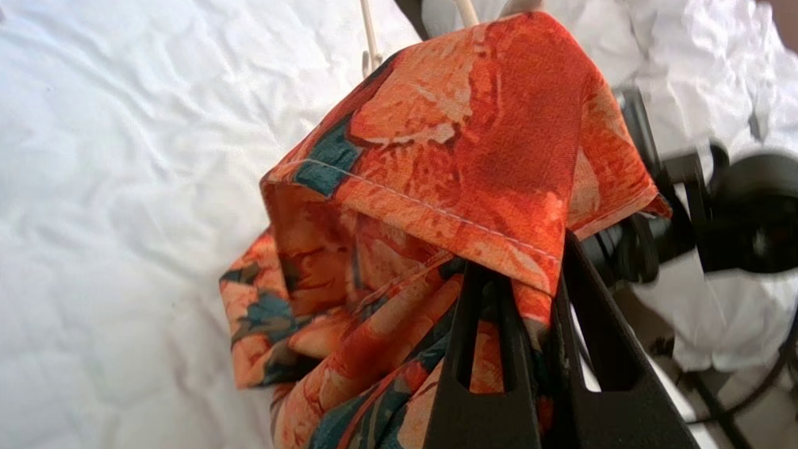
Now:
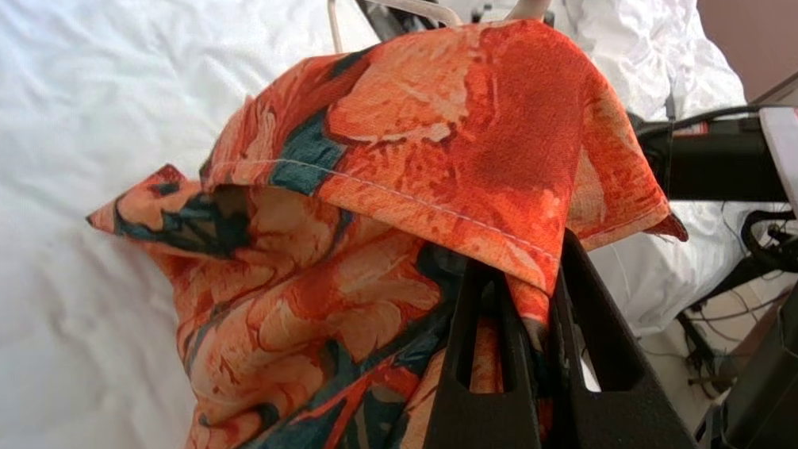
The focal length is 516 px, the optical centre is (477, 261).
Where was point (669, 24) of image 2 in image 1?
[744, 39]
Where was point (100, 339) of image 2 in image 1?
[217, 394]
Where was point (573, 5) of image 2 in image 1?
[643, 33]
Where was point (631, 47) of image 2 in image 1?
[707, 68]
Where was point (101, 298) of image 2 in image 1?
[218, 354]
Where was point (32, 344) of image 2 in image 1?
[161, 400]
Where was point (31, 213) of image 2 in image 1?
[157, 277]
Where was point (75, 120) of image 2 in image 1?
[192, 188]
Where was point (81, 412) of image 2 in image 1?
out of view
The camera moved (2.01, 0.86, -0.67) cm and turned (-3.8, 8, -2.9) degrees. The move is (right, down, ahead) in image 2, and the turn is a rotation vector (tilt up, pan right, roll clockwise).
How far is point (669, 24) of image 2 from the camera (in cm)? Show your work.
In image 1: (744, 39)
Lens distortion: small
With the camera's turn undone = (744, 39) rotated by (3.8, -8, 2.9) degrees = (676, 24)
Shift in x = 676 - 669 = 7 px, too small to triangulate
Estimated depth ~ 137.7 cm
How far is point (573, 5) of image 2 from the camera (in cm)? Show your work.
In image 1: (643, 33)
Lens distortion: small
With the camera's turn undone = (643, 33) rotated by (3.8, -8, 2.9) degrees = (582, 7)
Shift in x = 582 - 573 = 9 px, too small to triangulate
Estimated depth ~ 113.4 cm
